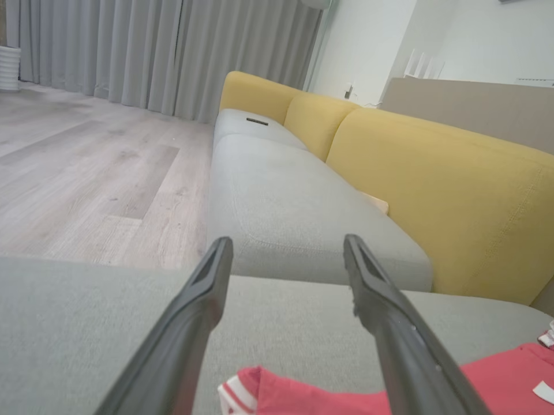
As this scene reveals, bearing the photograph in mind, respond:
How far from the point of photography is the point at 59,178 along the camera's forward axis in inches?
51.01

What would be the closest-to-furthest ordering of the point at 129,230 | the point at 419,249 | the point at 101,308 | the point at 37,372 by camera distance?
1. the point at 37,372
2. the point at 101,308
3. the point at 419,249
4. the point at 129,230

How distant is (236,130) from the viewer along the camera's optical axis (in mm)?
1607

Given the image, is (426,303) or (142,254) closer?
(426,303)

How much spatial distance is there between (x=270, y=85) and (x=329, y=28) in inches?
38.85

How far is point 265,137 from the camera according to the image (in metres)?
1.559

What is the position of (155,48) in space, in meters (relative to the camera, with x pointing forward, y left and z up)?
(3.175, 1.337, 1.754)

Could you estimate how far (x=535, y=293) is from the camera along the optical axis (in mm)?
748

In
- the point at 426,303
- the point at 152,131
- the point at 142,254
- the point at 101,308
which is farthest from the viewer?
the point at 152,131

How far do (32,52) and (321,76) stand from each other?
3037 millimetres

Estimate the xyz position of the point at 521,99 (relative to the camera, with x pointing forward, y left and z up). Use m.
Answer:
(0.948, -0.858, 0.382)

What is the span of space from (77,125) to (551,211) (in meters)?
2.640

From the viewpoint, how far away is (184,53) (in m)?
3.246

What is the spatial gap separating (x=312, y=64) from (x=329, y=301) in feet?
11.498

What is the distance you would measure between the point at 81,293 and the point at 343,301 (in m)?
0.333

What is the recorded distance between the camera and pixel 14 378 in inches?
8.10

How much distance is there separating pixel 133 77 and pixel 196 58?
736mm

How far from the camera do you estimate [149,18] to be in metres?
3.039

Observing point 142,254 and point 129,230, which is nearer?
point 142,254

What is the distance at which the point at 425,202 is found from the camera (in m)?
0.876

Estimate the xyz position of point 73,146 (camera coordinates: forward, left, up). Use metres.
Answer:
(1.710, 1.221, 0.368)

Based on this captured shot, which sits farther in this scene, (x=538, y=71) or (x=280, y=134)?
(x=280, y=134)

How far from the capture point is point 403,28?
1708 millimetres
